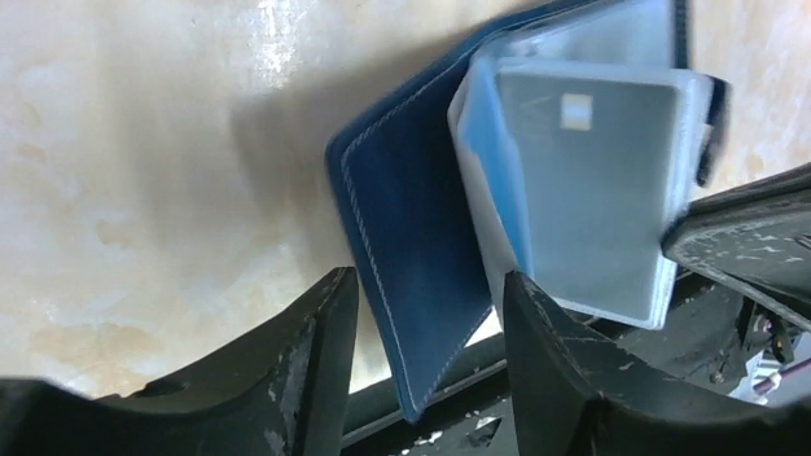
Determine the left-right offset of the blue outer cover seen at [399, 201] from the fingertips. (in millimeters) No need to be exact. Spell it out.
Answer: left: eight millimetres
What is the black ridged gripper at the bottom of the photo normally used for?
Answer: It is normally used for grasping and holding objects.
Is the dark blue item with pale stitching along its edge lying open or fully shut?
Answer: The dark blue item is lying open.
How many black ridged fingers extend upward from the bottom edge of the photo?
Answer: Two
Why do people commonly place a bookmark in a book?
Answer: People use a bookmark so that they can easily find the page where they stopped reading.
